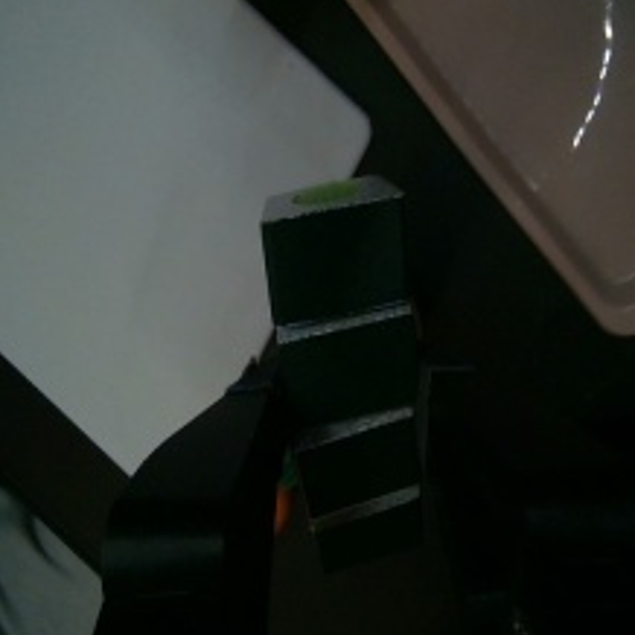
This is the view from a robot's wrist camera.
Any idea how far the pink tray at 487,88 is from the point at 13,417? It comes to 39.4 cm.
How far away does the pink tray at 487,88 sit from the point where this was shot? Roughly 22.3 cm from the viewpoint.
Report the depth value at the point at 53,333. That's 34.0 cm.
